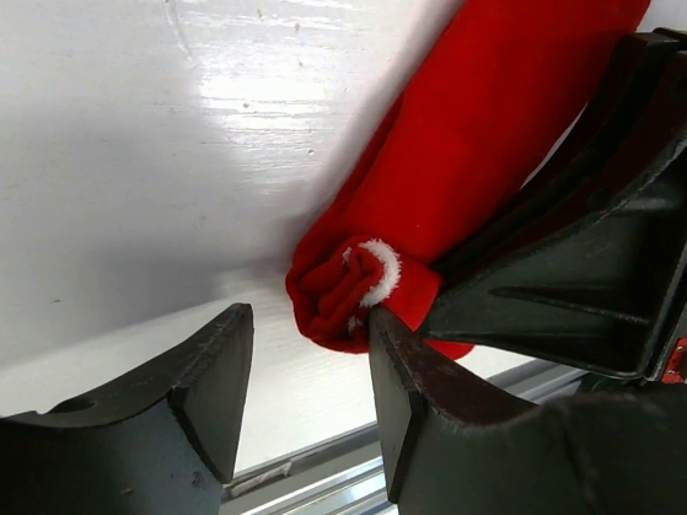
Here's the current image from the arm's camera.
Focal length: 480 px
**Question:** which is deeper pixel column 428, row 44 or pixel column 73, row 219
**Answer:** pixel column 428, row 44

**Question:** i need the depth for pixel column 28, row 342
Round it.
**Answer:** approx. 13cm

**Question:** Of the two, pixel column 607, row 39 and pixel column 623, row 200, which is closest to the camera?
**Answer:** pixel column 623, row 200

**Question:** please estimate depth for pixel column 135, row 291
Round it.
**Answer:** approx. 14cm

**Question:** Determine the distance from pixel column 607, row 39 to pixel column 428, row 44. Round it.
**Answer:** approx. 6cm

